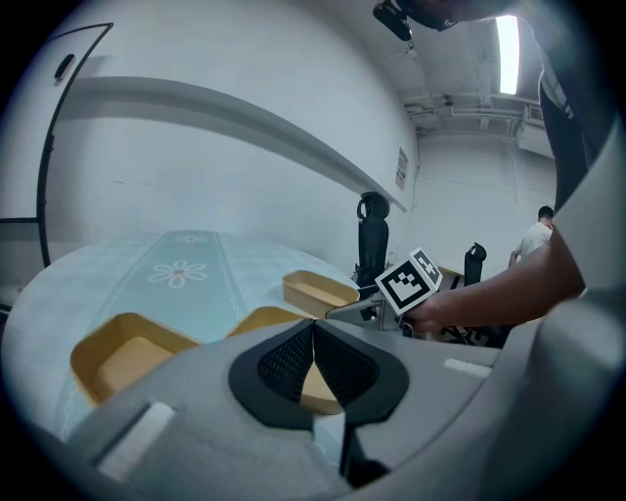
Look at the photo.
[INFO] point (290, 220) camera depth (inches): 43.5
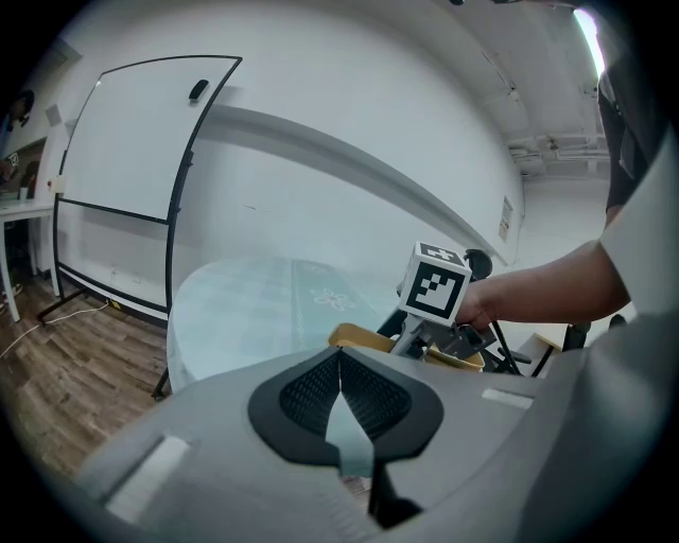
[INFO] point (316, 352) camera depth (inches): 3.8
